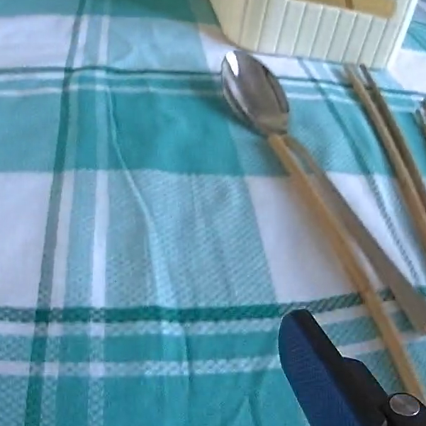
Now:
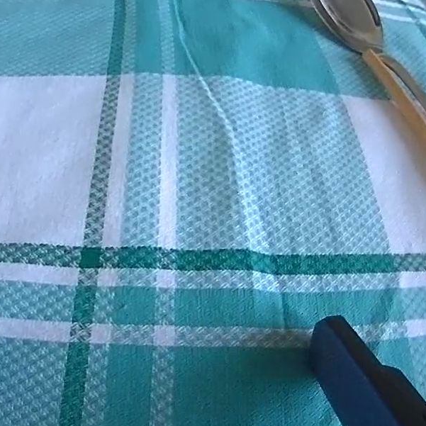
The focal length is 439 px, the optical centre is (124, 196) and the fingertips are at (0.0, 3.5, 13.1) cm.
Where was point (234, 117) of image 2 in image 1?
[152, 203]
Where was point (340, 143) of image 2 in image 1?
[239, 218]
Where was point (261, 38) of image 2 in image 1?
[180, 131]
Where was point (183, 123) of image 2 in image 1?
[112, 211]
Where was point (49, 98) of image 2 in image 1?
[8, 191]
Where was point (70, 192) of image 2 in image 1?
[27, 266]
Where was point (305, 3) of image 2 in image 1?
[222, 94]
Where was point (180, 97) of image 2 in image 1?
[110, 189]
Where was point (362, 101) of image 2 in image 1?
[263, 179]
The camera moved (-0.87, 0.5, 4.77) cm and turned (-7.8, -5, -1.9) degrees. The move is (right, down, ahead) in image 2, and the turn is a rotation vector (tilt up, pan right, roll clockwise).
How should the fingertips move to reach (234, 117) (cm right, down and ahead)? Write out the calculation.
In image 1: (152, 203)
Lens distortion: too large to triangulate
Depth ≈ 15.4 cm
Right of the camera ≈ 4.0 cm
Down from the camera ≈ -2.9 cm
Offset = (right, down, depth) - fingertips = (4.0, -2.9, 15.4) - (0.0, 3.5, 13.1) = (4.0, -6.4, 2.3) cm
Between the fingers? no
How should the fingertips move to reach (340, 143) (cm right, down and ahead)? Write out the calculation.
In image 1: (239, 218)
Lens distortion: too large to triangulate
Depth ≈ 14.9 cm
Right of the camera ≈ 8.0 cm
Down from the camera ≈ -2.0 cm
Offset = (right, down, depth) - fingertips = (8.0, -2.0, 14.9) - (0.0, 3.5, 13.1) = (8.0, -5.5, 1.8) cm
Between the fingers? no
